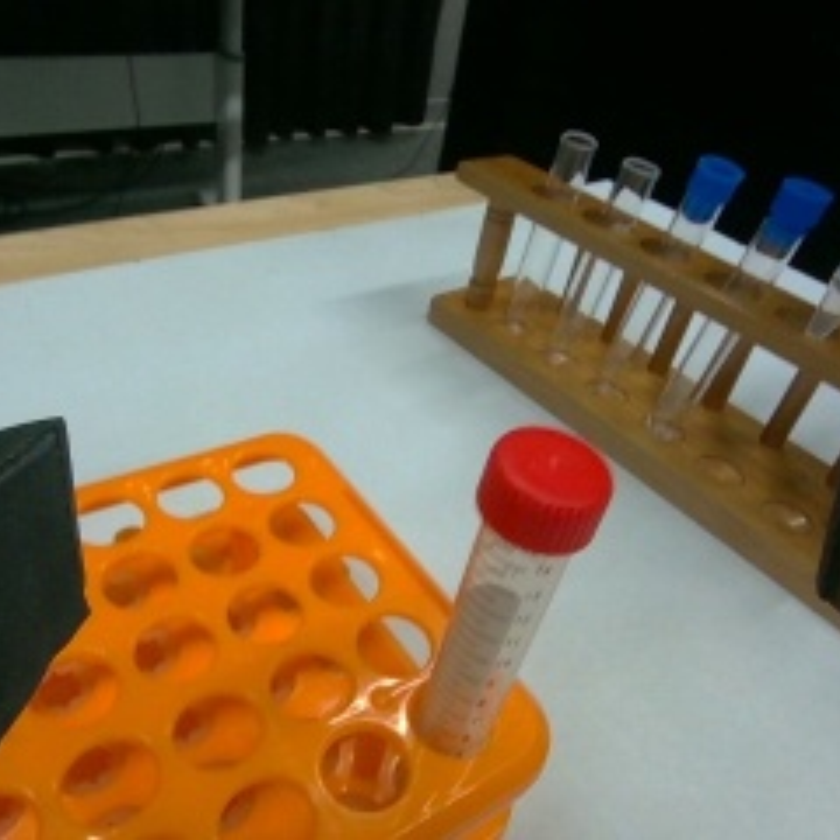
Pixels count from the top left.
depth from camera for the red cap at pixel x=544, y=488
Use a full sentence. The red cap at pixel x=544, y=488 lies at roughly 11.9 centimeters from the camera.
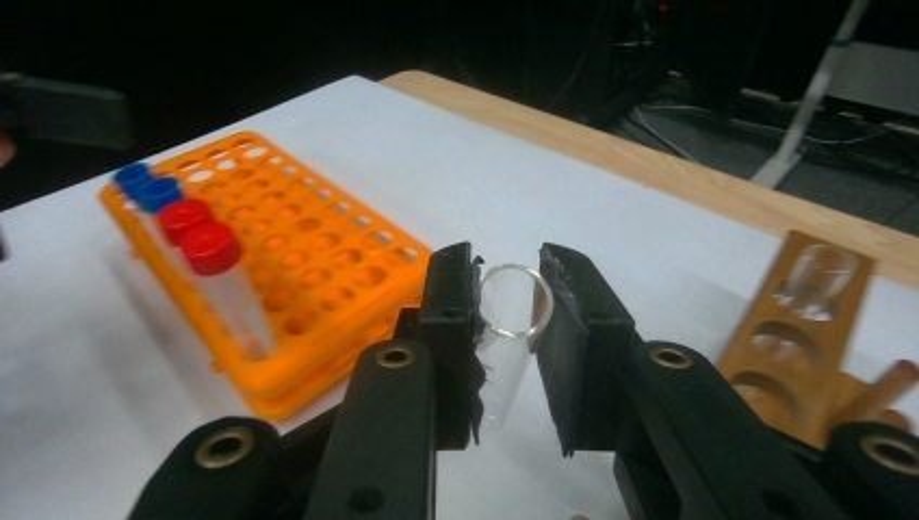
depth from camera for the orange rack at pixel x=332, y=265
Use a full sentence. The orange rack at pixel x=332, y=265 lies at roughly 27.0 centimeters from the camera.
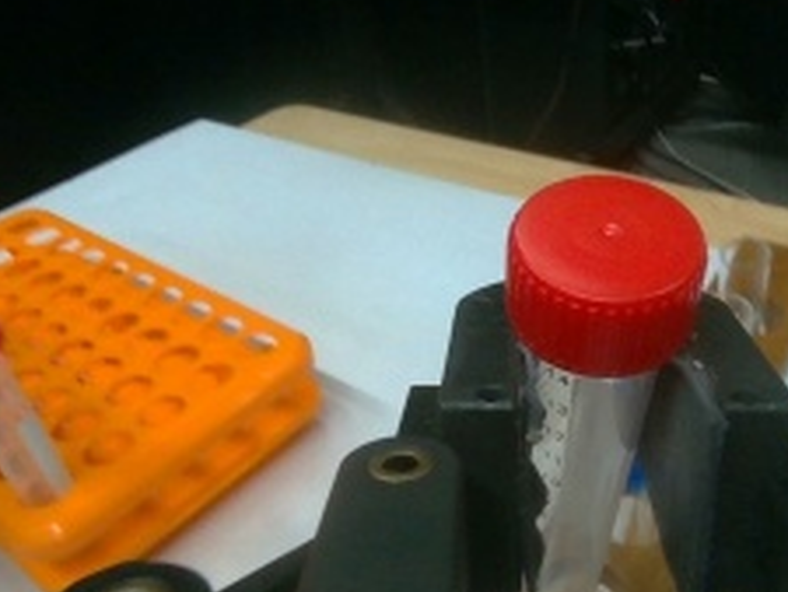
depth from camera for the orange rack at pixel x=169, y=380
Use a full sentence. The orange rack at pixel x=169, y=380 lies at roughly 30.0 centimeters from the camera.
